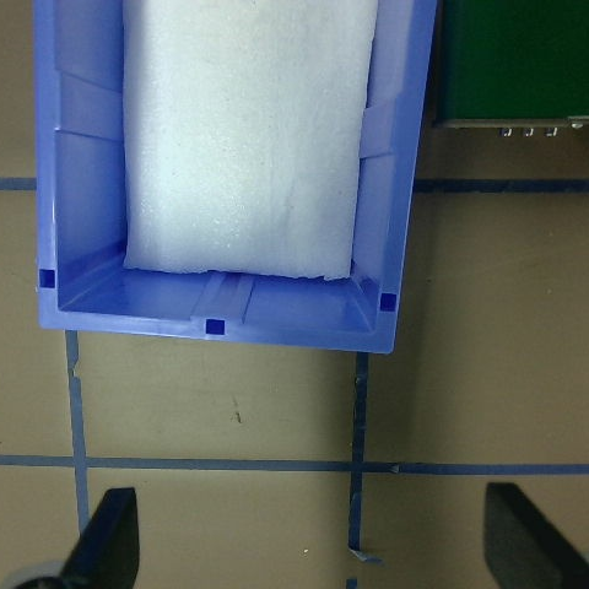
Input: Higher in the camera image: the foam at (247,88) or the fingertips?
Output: the foam at (247,88)
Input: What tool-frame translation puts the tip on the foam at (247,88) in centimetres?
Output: left 2.4, then up 17.1, then forward 24.2
